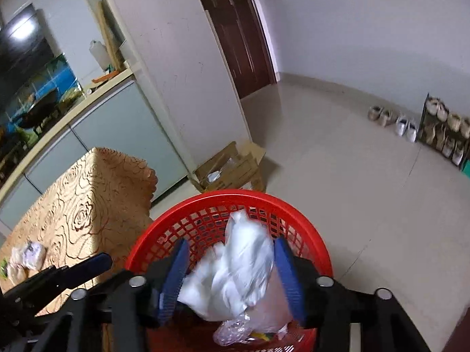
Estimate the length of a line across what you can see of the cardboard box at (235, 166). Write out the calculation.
Physical size: about 27.7 cm
Edges: (198, 167), (258, 166)
Size in pixels = sqrt((258 - 198)^2 + (167 - 166)^2) = 60 px
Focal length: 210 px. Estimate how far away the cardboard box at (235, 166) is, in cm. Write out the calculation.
Depth = focal length * physical size / size in pixels = 210 * 27.7 / 60 = 97.0 cm
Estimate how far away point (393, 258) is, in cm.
63.1
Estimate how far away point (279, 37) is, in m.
1.555
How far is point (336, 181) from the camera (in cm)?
97.1
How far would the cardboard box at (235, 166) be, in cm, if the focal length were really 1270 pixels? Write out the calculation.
Depth = focal length * physical size / size in pixels = 1270 * 27.7 / 60 = 586.3 cm
